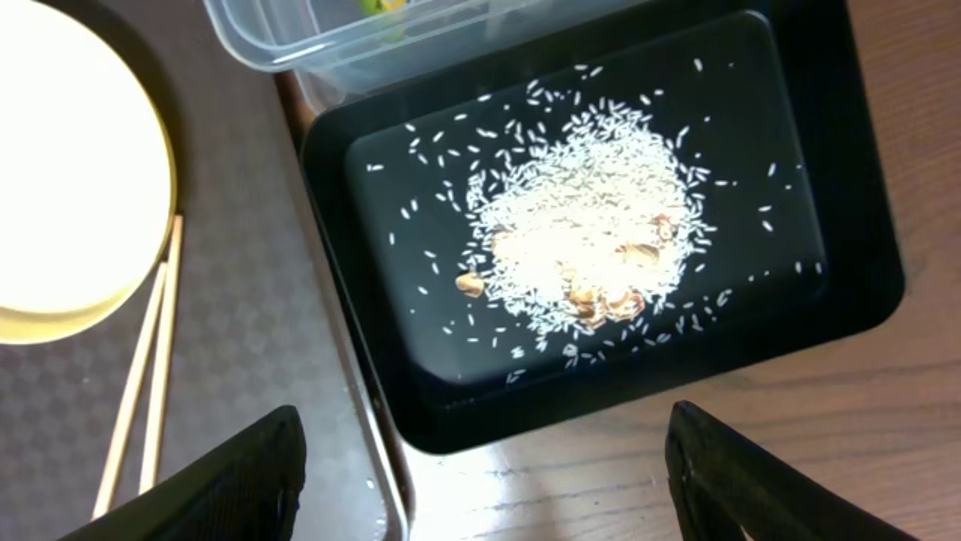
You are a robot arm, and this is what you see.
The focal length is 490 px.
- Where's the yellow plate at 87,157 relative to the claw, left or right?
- Left.
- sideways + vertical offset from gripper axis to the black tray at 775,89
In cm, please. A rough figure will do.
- 17 cm to the right; 5 cm up.
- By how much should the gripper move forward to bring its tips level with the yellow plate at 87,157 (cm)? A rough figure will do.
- 20 cm.
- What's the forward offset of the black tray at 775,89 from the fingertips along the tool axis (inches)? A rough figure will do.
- 9 in.
